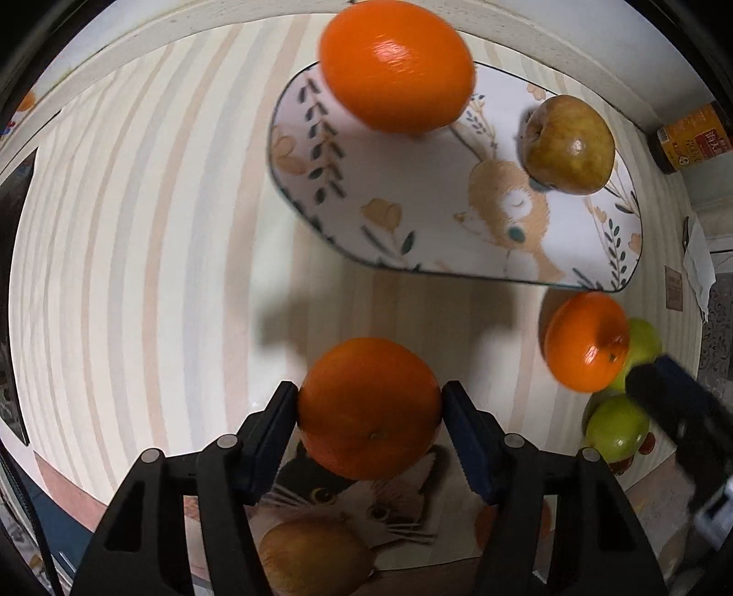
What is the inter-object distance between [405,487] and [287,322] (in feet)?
0.42

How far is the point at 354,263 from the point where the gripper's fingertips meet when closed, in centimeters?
6.5

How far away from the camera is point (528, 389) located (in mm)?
164

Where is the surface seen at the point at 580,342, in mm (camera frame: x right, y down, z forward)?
(118, 17, 123)

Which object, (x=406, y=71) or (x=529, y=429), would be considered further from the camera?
(x=529, y=429)

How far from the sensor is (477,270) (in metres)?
0.13

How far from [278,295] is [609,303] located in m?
0.19

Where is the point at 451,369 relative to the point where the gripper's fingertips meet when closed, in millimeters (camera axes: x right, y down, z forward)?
(50, -1, 28)

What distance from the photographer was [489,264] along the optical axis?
0.449 feet

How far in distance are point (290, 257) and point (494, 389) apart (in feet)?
0.48

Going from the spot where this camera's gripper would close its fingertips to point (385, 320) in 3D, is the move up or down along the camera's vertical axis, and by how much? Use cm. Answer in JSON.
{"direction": "up", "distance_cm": 3.0}

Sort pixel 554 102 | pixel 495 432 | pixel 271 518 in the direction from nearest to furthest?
1. pixel 495 432
2. pixel 554 102
3. pixel 271 518

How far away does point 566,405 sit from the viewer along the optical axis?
167 mm

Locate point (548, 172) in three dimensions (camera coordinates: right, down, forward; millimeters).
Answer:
(109, -84, 128)

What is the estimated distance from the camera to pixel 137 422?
0.463 ft

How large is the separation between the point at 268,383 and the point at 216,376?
0.03 m

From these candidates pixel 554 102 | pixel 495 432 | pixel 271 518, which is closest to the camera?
pixel 495 432

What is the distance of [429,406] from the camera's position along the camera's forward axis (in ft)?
0.35

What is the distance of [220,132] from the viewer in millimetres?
144

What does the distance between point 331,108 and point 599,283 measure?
20.6 centimetres

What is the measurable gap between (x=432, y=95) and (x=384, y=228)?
2.89 inches

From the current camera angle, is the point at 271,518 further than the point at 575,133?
Yes

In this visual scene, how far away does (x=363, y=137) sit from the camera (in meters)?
0.14

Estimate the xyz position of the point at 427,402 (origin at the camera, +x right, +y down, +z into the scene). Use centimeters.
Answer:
(2.4, 3.6, 10.6)

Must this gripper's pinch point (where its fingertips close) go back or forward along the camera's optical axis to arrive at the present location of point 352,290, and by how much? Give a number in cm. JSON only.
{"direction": "forward", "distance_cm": 2.3}

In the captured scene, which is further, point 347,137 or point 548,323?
point 548,323

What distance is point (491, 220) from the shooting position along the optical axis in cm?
15.2
